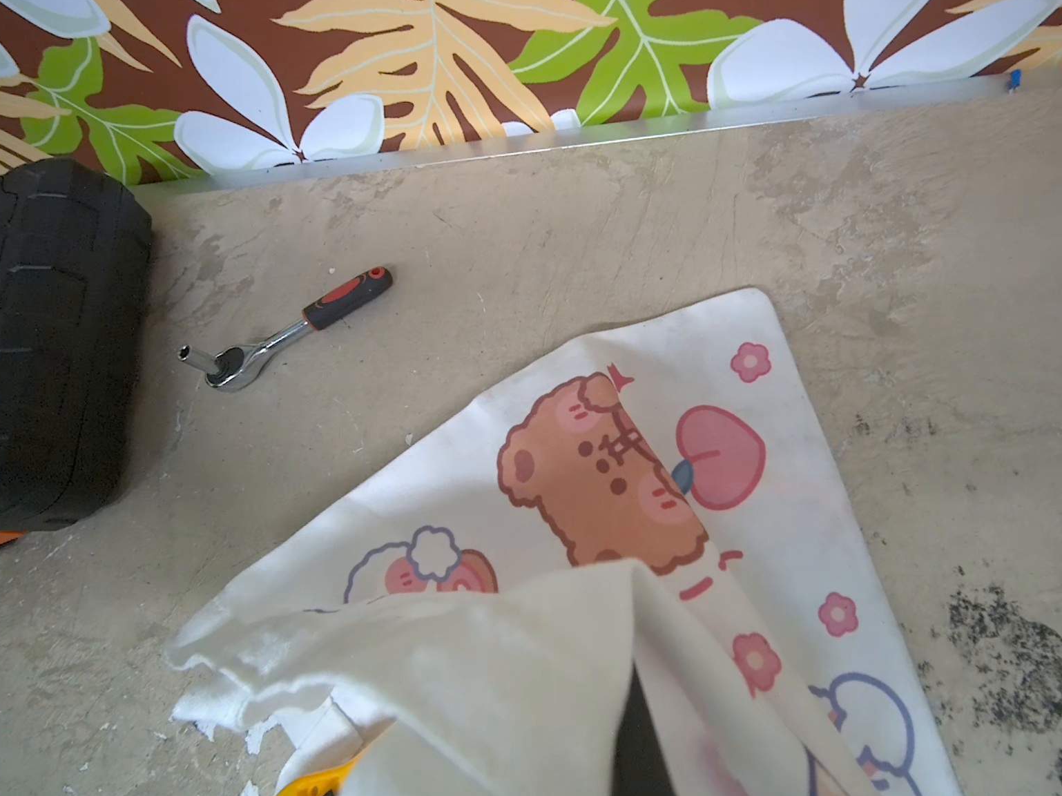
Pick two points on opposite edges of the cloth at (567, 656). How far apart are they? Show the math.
True size ~ 31.1 cm
Edges: (291, 761), (864, 545)
Apparent size = sqrt((864 - 291)**2 + (761 - 545)**2) = 612 px
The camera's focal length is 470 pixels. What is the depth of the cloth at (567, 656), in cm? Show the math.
Depth = focal length * true size / apparent size = 470 * 31.1 / 612 = 23.9 cm
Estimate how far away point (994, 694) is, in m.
0.212
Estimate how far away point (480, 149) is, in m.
0.411
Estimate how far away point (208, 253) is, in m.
0.408
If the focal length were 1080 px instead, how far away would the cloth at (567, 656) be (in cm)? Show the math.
Depth = focal length * true size / apparent size = 1080 * 31.1 / 612 = 54.9 cm
